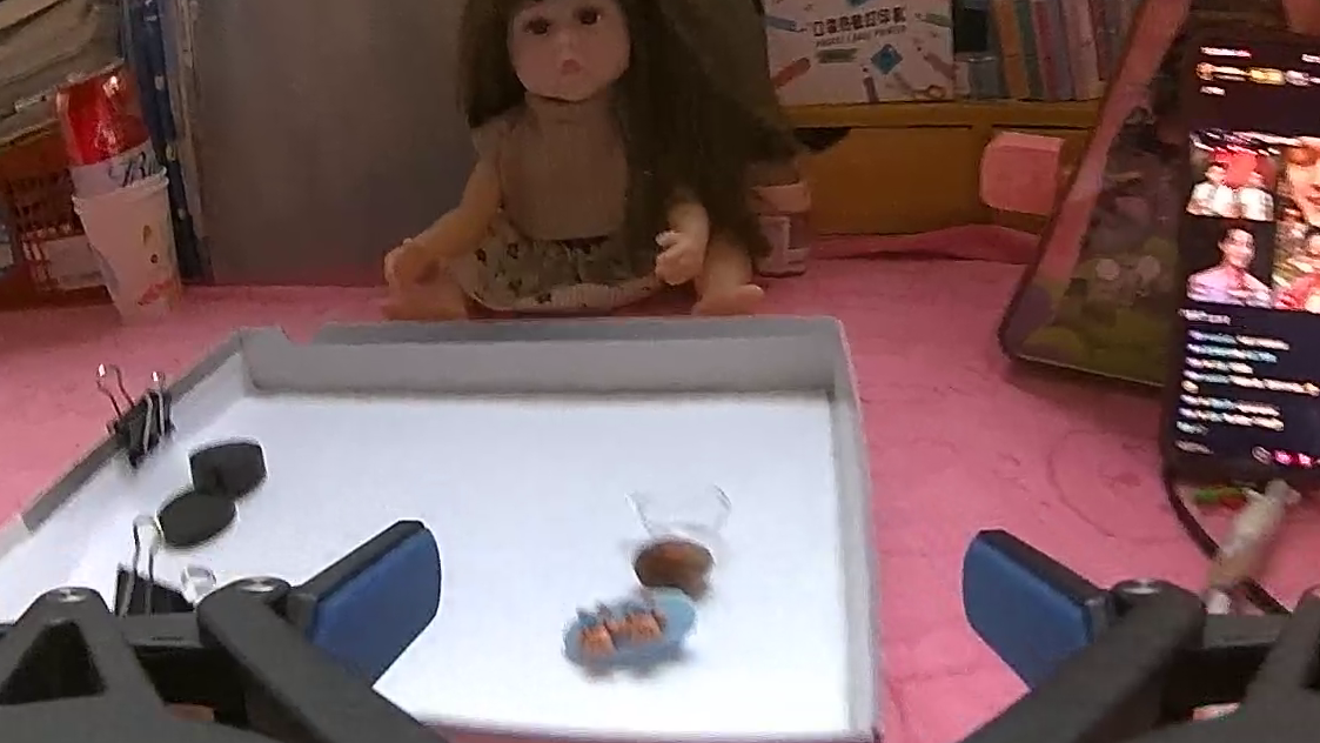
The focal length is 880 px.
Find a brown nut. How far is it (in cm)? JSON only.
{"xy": [670, 562], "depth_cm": 26.2}
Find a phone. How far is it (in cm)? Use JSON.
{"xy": [1278, 313], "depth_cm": 27.3}
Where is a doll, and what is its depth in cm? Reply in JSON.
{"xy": [617, 144], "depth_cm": 47.0}
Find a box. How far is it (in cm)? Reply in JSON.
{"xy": [859, 26], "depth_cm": 51.5}
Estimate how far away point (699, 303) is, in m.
0.453
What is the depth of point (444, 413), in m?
0.382
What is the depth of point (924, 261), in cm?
52.9
